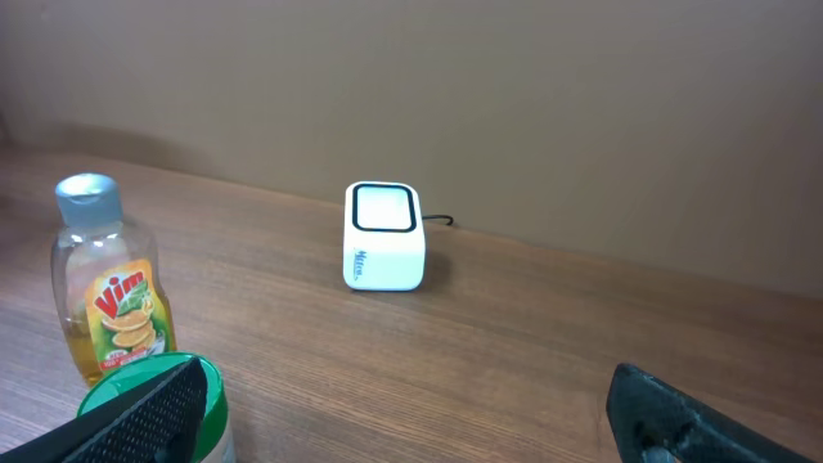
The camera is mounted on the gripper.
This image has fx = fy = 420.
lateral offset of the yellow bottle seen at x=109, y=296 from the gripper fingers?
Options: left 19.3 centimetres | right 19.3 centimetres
left 19.3 centimetres
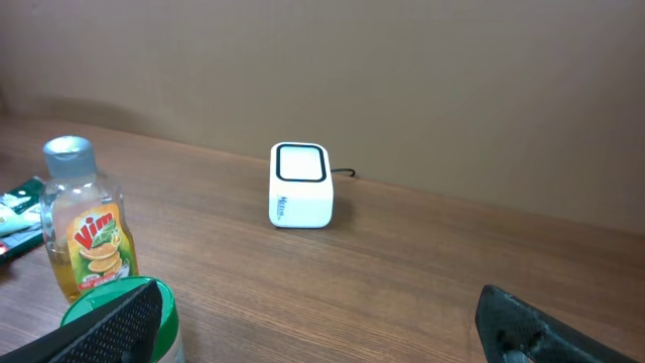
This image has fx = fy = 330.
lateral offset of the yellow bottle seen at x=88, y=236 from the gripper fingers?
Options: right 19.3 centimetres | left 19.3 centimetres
left 19.3 centimetres
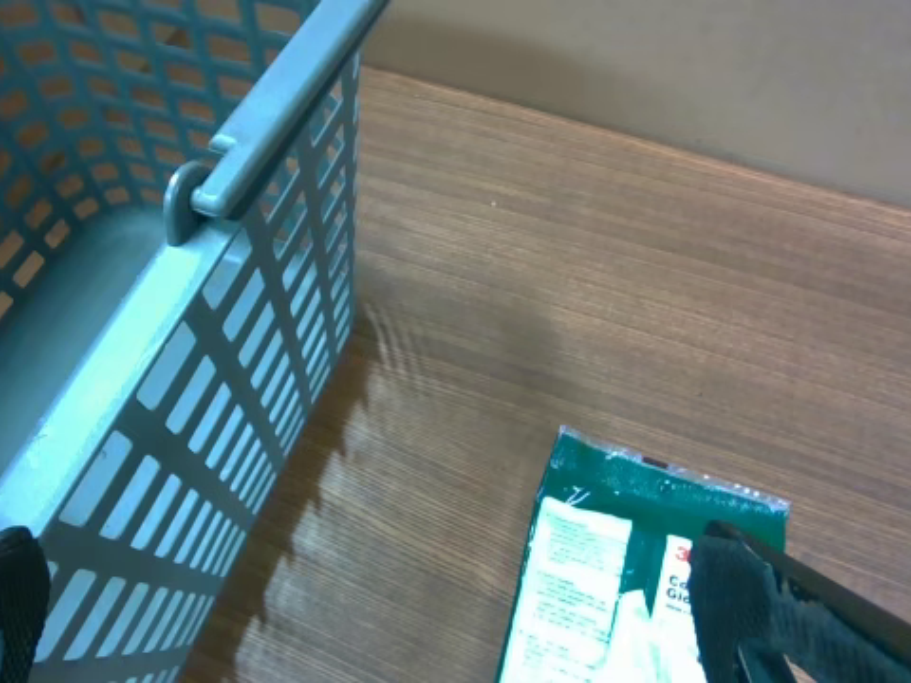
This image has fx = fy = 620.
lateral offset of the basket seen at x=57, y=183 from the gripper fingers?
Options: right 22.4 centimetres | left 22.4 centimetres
left 22.4 centimetres
